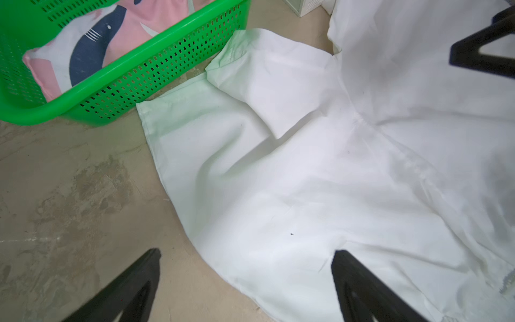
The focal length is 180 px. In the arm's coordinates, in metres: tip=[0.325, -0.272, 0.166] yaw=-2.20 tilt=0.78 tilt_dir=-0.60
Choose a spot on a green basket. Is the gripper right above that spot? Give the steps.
Green basket: pixel (95, 102)
Spot straight below the gripper: (254, 235)
Gap right in the picture: about -0.193 m
Gap up in the picture: about 0.146 m
Picture right, in the arm's axes = (cos(yaw), sin(yaw)) = (cos(-2.20), sin(-2.20)) = (-0.589, -0.808)
Picture up, in the arm's axes = (-sin(yaw), cos(yaw)) = (0.808, -0.589)
Move = gap right * picture right + gap up * picture up = -0.193 * (-0.589, -0.808) + 0.146 * (0.808, -0.589) = (0.232, 0.070) m
New position = tip + move = (0.325, -0.272) + (0.232, 0.070) = (0.557, -0.202) m
Length of the move = sqrt(0.232^2 + 0.070^2) = 0.242 m
Lined up (within 0.02 m)? 0.242 >= 0.02, so no
